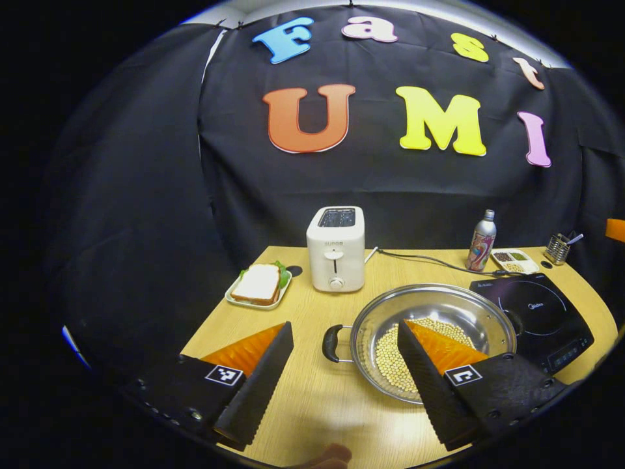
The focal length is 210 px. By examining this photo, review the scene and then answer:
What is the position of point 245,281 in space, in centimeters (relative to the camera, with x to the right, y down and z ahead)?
(-15.7, 11.9, 45.4)

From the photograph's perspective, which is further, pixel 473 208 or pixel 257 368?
pixel 473 208

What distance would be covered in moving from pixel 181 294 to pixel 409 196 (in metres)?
0.951

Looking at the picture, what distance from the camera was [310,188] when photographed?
710mm

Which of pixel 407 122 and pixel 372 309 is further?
pixel 407 122

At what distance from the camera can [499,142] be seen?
0.497m

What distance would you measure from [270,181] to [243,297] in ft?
1.548

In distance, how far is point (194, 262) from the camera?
0.719 metres

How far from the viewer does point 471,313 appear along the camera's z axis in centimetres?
26.2

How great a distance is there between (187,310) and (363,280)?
704mm

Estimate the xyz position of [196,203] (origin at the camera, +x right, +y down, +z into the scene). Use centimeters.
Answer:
(-45.4, -13.3, 70.7)

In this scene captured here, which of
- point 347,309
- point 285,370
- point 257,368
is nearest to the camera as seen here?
point 257,368

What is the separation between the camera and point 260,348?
0.342ft

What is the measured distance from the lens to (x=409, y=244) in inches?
28.79

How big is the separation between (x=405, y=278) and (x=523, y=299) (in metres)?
0.312

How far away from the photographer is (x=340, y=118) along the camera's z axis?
0.609 meters

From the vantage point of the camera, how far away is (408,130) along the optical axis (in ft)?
1.924

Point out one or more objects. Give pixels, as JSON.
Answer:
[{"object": "table", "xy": [319, 404]}]
